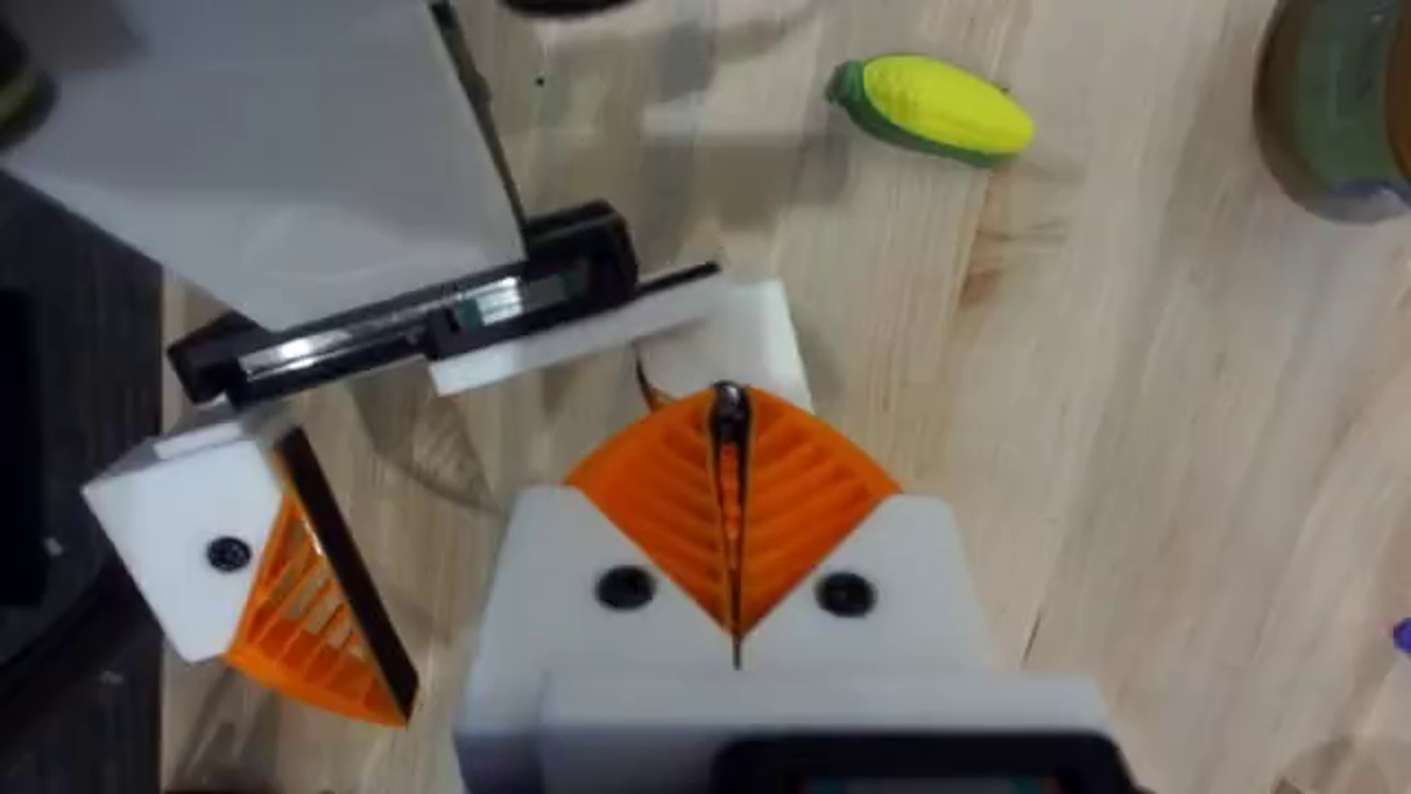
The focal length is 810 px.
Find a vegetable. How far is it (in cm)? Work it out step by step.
Location: (938, 102)
Opposite edges: (831, 77), (1033, 135)
Size in the image = sqrt((1033 - 831)^2 + (135 - 77)^2) = 210 px
True size: about 9.2 cm
Depth = focal length * true size / size in the image = 810 * 9.2 / 210 = 35.5 cm
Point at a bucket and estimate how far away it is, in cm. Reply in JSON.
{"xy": [1345, 100], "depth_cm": 32.9}
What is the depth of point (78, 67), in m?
0.089
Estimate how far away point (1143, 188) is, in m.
0.387
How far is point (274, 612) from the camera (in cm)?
21.0
